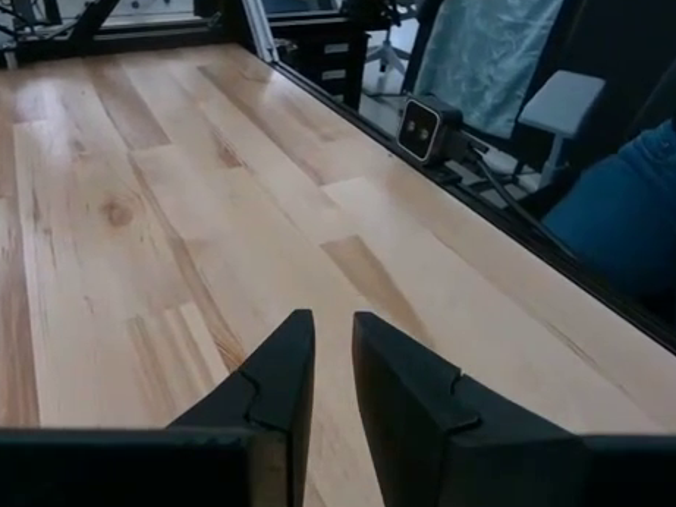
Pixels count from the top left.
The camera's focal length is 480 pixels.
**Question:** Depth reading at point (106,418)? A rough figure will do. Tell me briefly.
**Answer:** 21 centimetres from the camera.

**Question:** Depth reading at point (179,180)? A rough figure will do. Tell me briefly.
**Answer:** 38 centimetres from the camera.

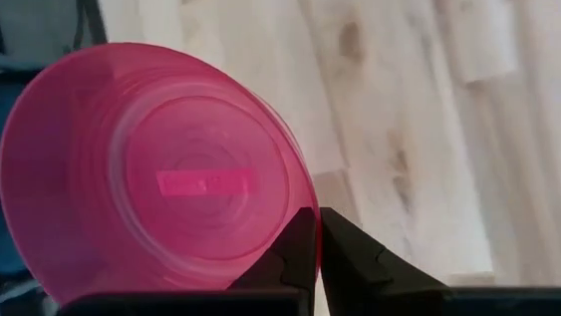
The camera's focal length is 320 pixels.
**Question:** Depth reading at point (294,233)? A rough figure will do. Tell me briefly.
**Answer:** 8 centimetres from the camera.

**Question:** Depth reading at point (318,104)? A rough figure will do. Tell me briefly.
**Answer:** 28 centimetres from the camera.

